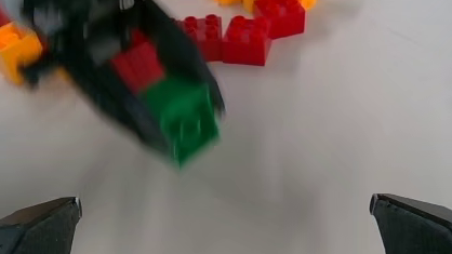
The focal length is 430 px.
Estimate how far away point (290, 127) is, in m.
0.261
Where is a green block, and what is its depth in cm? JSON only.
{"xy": [178, 104], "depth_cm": 19.3}
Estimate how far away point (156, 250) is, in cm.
21.7
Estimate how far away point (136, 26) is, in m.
0.228
